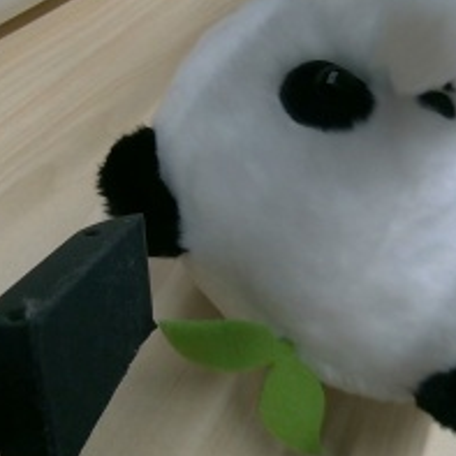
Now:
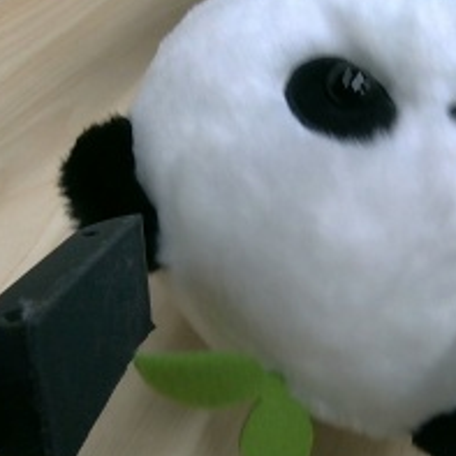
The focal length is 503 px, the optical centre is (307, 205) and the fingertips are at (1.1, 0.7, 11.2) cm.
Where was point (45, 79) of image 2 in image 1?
[89, 84]
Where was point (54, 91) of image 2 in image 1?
[96, 95]
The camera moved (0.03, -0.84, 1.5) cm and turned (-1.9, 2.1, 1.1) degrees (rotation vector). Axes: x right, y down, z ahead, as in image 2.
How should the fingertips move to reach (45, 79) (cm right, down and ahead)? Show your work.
In image 1: (89, 84)
Lens distortion: small
Without the rotation = (89, 84) rotated by (1.9, -2.1, -1.1) degrees = (62, 68)
Shift in x = 62 - 45 = 17 px
Pixels from centre = 62 - 307 = -245 px
Depth = (focal length * move right - pixels from centre * move ahead) / shift = (503 * 0.03 - (-245) * 1.5) / 17 = (15.09 - (-367.5)) / 17 = 382.59 / 17 = 22.5 cm
Right of the camera = (x - centre x) * depth / focal length = (45 - 307) * 22.5 / 503 = -11.7 cm
Down from the camera = (y - centre y) * depth / focal length = (79 - 205) * 22.5 / 503 = -5.6 cm
Offset = (right, down, depth) - fingertips = (-11.7, -5.6, 22.5) - (1.1, 0.7, 11.2) = (-12.8, -6.3, 11.3) cm
Would the fingertips close on that exact spot? no
